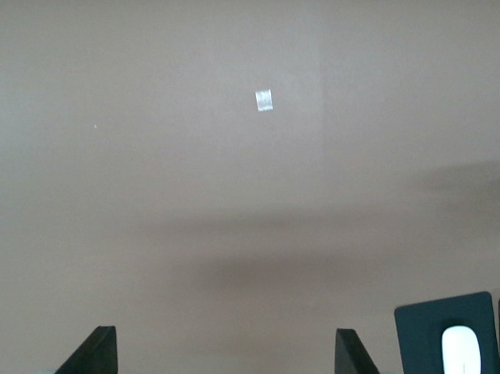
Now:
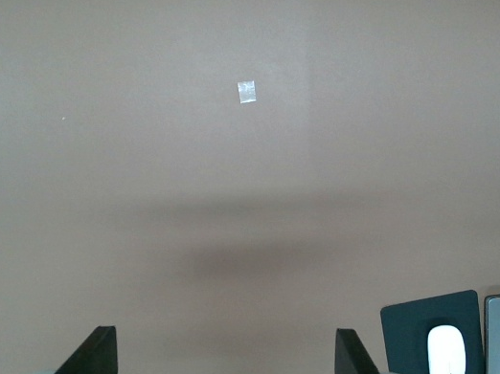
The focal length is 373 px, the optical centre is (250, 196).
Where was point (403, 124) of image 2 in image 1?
[414, 129]
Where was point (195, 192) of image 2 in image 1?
[215, 195]
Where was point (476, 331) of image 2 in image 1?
[491, 332]
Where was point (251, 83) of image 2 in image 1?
[268, 92]
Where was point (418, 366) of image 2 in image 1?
[432, 367]
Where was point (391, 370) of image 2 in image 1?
[404, 370]
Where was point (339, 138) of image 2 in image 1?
[352, 143]
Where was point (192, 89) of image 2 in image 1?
[212, 98]
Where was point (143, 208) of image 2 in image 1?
[166, 209]
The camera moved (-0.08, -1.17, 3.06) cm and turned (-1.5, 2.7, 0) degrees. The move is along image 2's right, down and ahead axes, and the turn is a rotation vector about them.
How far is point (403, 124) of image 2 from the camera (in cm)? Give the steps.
In image 1: (414, 129)
Lens distortion: small
Corrected for the turn = (414, 129) rotated by (1.5, -2.7, 0) degrees = (394, 120)
Parallax in x = 394 - 403 = -9 px, too small to triangulate
Depth ≈ 55.7 cm
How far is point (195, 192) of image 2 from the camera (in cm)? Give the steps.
In image 1: (215, 195)
Lens distortion: small
Corrected for the turn = (215, 195) rotated by (1.5, -2.7, 0) degrees = (197, 185)
Parallax in y = 185 - 192 = -7 px, too small to triangulate
Depth ≈ 57.8 cm
